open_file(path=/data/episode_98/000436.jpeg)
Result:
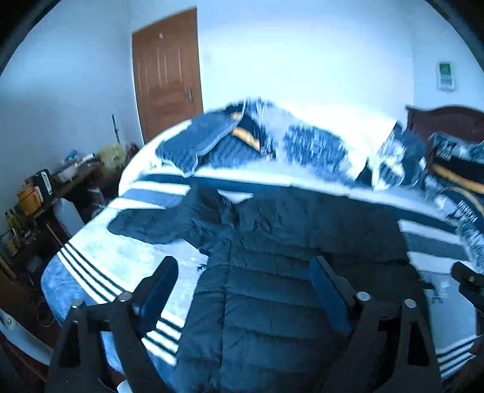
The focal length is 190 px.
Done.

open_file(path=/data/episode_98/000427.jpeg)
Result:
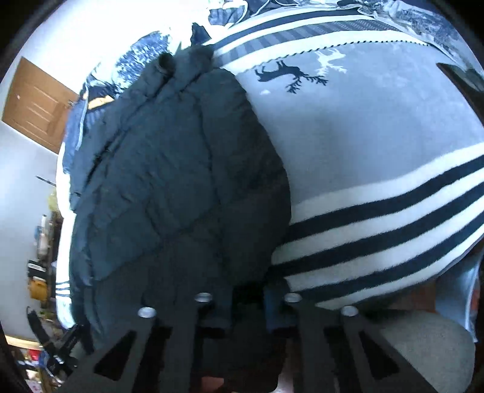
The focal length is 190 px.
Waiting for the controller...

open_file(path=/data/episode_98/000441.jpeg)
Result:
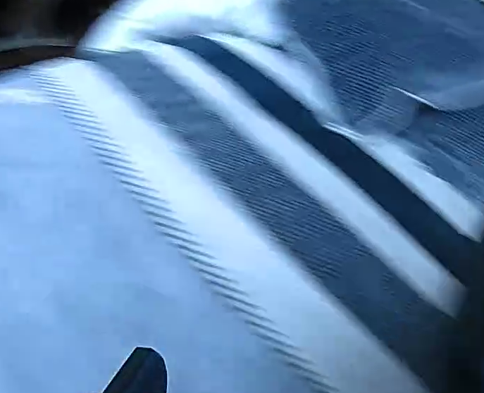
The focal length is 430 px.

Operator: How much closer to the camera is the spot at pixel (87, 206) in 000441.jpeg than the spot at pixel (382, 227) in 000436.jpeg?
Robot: 2.8 inches
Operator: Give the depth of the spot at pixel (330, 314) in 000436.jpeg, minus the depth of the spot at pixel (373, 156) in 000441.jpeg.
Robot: -19.0 inches
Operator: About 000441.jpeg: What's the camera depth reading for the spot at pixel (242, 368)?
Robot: 10.3 inches
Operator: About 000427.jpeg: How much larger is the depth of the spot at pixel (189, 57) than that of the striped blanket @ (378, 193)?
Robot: 4.8 inches
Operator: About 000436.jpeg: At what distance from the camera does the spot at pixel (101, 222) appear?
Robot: 22.0 inches
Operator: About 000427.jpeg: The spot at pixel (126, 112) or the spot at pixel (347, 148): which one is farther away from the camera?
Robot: the spot at pixel (126, 112)
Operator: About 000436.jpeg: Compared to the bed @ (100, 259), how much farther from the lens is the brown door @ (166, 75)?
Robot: 50.1 inches
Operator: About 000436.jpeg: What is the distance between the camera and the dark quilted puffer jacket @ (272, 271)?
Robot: 13.5 inches
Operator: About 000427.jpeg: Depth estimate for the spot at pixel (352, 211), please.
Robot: 4.4 inches
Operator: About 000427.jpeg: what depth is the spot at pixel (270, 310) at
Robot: 3.0 inches
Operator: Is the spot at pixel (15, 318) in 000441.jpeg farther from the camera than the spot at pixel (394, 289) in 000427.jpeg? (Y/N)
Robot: Y
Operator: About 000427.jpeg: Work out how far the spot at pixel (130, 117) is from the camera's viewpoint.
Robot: 10.2 inches
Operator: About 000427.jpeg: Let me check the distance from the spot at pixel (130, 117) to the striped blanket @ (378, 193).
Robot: 14.8 inches
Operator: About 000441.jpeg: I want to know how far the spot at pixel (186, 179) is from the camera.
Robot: 15.4 inches
